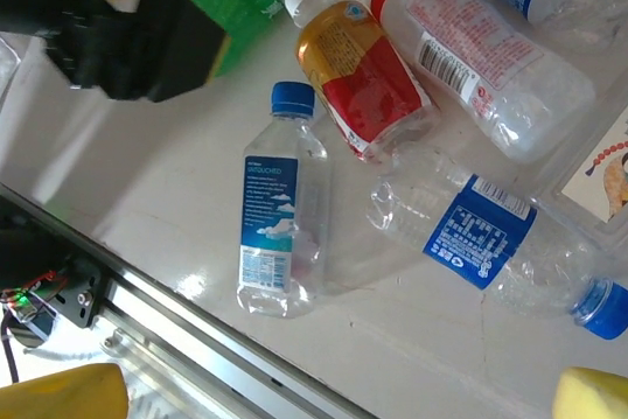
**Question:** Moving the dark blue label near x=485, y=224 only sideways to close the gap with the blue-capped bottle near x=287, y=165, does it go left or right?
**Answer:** left

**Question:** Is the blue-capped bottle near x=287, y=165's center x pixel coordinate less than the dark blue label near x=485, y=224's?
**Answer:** yes

